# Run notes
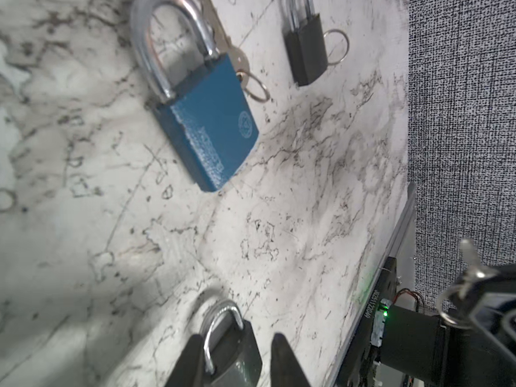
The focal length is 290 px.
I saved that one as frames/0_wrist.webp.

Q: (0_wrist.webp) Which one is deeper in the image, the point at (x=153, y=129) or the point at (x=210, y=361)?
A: The point at (x=210, y=361).
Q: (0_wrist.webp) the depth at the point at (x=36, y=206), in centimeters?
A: 7.0 cm.
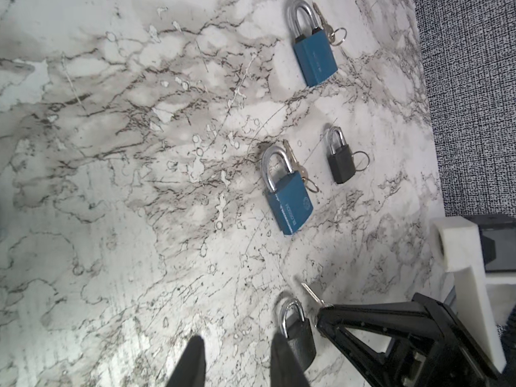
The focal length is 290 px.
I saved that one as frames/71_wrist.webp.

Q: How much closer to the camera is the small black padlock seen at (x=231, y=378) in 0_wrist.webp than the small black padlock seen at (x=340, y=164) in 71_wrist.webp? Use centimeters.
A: 16.7 cm.
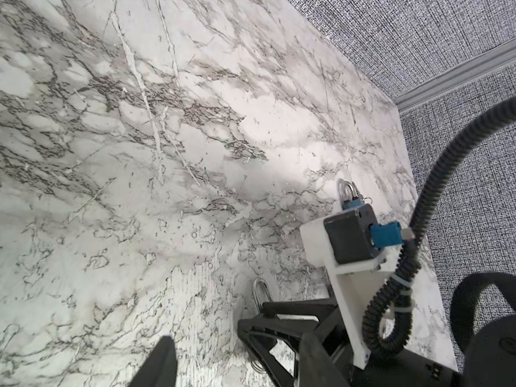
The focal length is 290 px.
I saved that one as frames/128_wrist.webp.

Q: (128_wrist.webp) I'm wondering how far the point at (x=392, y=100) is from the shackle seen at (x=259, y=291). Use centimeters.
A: 70.5 cm.
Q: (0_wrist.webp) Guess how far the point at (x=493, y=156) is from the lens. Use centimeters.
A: 48.7 cm.
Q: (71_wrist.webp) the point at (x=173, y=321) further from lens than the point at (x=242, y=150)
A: No.
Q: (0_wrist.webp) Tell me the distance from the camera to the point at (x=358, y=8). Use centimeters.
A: 25.2 cm.
